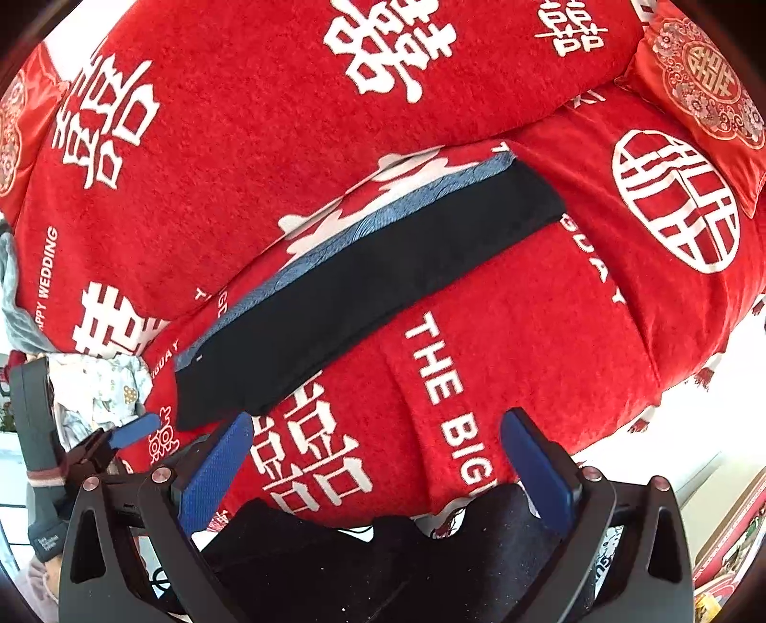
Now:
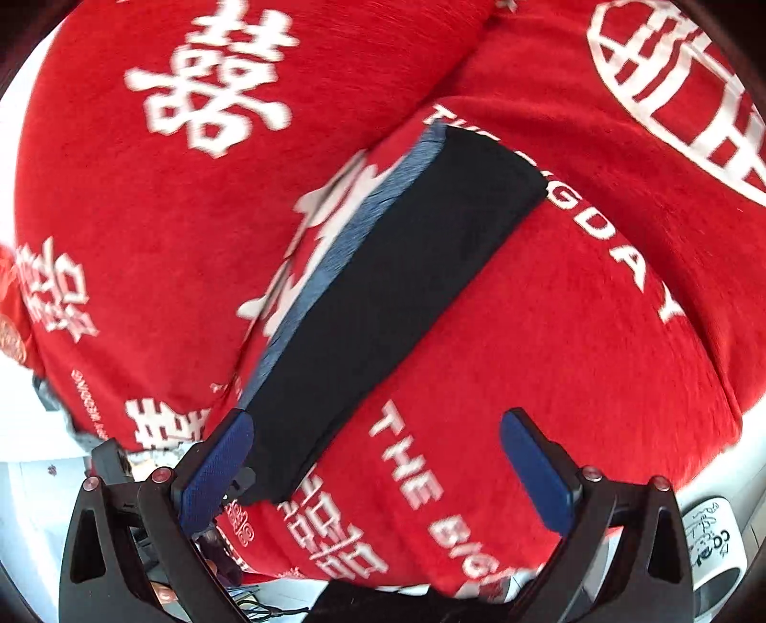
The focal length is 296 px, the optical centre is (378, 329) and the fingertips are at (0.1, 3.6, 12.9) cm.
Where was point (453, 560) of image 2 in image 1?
[455, 463]
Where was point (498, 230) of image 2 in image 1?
[530, 226]
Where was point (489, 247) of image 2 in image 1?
[520, 235]
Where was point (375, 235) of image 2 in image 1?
[443, 201]
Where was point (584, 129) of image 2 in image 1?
[592, 194]
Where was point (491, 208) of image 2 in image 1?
[531, 212]
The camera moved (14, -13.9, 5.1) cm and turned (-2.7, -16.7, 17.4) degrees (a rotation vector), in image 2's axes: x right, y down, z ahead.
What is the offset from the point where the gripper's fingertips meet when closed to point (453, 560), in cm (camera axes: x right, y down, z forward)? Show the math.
Match in image 1: (455, 463)
Lens distortion: too large to triangulate
Estimated depth ≈ 21.8 cm
Right of the camera ≈ 7.4 cm
Down from the camera ≈ 22.8 cm
Offset = (right, down, depth) − fingertips = (7.4, 22.8, 21.8) − (0.1, 3.6, 12.9) = (7.3, 19.2, 8.9) cm
Between the fingers? no
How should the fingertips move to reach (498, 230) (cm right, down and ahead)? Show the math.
Match in image 1: (530, 226)
Lens distortion: too large to triangulate
Estimated depth ≈ 18.3 cm
Right of the camera ≈ 8.2 cm
Down from the camera ≈ -6.8 cm
Offset = (right, down, depth) − fingertips = (8.2, -6.8, 18.3) − (0.1, 3.6, 12.9) = (8.1, -10.4, 5.4) cm
Between the fingers? no
